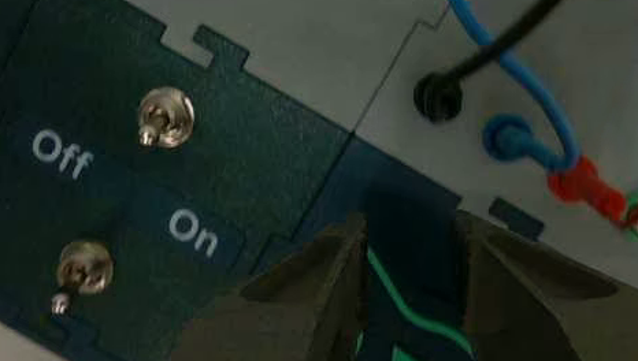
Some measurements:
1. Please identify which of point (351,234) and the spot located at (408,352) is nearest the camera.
point (351,234)
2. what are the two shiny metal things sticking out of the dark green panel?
toggle switches
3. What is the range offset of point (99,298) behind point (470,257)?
about 7.5 centimeters
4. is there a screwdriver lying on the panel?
no, there isn't one
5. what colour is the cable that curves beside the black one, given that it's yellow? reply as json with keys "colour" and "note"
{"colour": "blue", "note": "the cable curving beside the black one is blue, not yellow"}
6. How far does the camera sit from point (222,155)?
about 17.5 centimeters
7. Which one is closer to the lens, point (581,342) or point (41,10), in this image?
point (581,342)
